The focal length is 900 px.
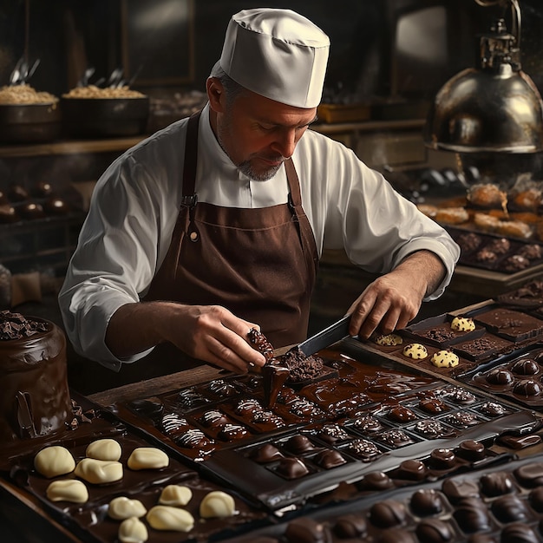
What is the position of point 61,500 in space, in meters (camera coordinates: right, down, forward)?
(-0.44, 0.48, 1.90)

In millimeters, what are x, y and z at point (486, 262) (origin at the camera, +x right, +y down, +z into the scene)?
(986, -42, 4156)

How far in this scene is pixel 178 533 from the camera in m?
1.80

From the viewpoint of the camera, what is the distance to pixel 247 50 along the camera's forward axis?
2770 mm

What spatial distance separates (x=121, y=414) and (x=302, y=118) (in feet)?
3.53

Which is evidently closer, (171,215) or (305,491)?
(305,491)

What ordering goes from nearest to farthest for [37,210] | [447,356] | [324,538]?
[324,538] < [447,356] < [37,210]

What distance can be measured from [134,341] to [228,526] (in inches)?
35.1

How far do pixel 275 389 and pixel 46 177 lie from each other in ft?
9.64

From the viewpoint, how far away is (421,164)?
6.69 m

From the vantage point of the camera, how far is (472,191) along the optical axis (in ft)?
16.7

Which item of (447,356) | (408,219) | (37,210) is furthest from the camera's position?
(37,210)

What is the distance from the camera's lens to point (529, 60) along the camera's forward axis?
5965 mm

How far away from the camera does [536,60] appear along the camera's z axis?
5.95 m

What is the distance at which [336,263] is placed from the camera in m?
4.51

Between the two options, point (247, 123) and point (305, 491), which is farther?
point (247, 123)

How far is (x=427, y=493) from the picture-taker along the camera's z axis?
188 centimetres

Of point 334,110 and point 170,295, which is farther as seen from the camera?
point 334,110

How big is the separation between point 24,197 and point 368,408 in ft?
9.40

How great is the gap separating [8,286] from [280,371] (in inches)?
98.1

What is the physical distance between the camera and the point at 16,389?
212 centimetres

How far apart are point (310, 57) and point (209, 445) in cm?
128

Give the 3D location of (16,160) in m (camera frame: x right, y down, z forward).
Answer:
(-1.36, -0.59, 4.82)
